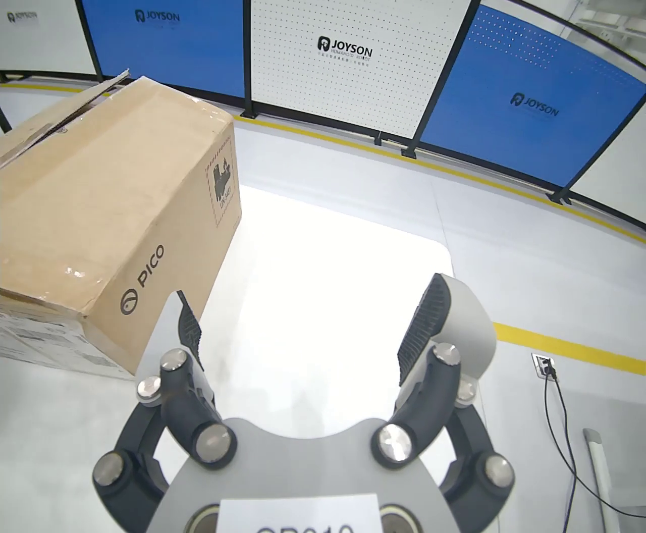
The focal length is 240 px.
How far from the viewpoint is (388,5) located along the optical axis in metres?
1.59

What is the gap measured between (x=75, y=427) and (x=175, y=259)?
0.628 feet

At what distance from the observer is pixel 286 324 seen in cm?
32.0

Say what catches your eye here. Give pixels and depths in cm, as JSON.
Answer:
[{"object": "box", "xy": [96, 216], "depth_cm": 17.9}]

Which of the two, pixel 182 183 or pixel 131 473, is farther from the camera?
pixel 182 183

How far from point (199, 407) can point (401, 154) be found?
253.1 centimetres

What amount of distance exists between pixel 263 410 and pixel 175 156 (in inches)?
10.89

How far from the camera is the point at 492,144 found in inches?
81.39

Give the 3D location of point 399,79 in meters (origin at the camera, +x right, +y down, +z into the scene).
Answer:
(0.722, -1.536, 1.903)

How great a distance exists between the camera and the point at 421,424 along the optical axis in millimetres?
61

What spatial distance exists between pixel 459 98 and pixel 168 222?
2555 millimetres

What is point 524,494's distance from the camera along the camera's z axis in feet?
2.28

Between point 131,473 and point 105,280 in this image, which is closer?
point 131,473

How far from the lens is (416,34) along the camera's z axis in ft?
5.51

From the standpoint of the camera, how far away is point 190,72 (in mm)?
2111

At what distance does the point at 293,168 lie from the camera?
176.8 centimetres

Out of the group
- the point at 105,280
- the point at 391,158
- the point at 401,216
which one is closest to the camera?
the point at 105,280

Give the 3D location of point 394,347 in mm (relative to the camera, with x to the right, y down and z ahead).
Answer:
(109, 109, 323)
